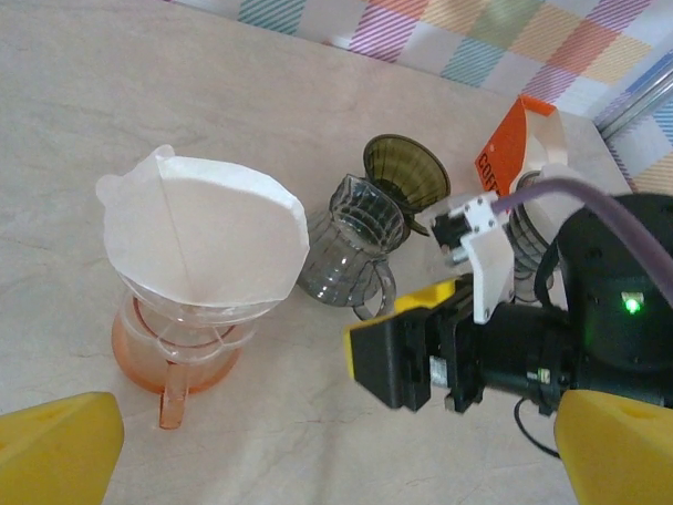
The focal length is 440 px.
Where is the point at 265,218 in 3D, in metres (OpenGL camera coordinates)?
(-0.042, 0.020, -0.257)

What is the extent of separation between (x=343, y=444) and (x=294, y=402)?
56 mm

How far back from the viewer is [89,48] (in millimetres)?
493

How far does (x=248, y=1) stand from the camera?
23.89 inches

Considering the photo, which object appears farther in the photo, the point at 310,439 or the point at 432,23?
the point at 432,23

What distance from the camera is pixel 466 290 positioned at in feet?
0.936

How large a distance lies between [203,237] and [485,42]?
2.166 feet

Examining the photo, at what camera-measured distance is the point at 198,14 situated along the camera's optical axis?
1.950 feet

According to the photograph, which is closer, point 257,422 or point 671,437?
point 671,437

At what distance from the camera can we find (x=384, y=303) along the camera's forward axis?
1.253 feet

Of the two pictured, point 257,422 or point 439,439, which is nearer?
point 257,422

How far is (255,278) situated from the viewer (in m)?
0.241

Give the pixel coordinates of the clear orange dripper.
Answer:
[173,358]

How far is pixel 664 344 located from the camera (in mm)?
180

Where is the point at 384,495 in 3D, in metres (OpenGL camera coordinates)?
(0.041, -0.209, -0.371)

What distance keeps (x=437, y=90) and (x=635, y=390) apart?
0.627m

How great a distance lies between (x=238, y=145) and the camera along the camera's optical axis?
0.505 m

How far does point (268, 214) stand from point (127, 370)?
185mm

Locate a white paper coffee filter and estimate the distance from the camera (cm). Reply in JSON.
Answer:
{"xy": [203, 237], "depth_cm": 24.8}
